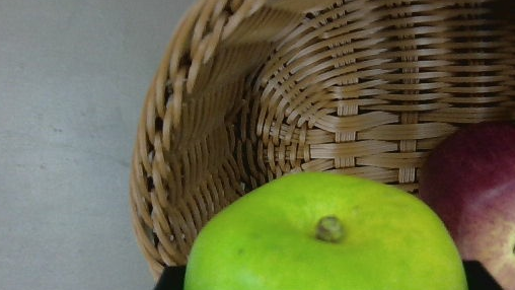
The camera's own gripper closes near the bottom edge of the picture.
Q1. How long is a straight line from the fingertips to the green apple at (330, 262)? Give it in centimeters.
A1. 4.4 centimeters.

